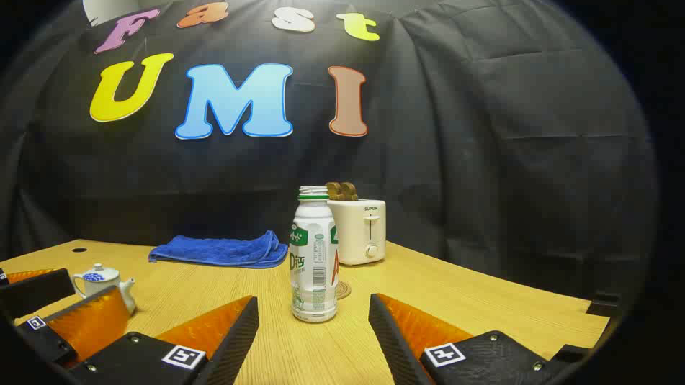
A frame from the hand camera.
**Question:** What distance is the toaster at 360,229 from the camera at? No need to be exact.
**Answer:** It's roughly 0.48 m from the lens.

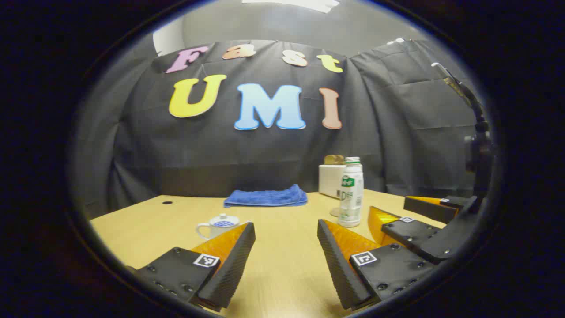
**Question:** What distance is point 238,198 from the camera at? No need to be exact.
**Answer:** It's roughly 0.60 m from the lens.

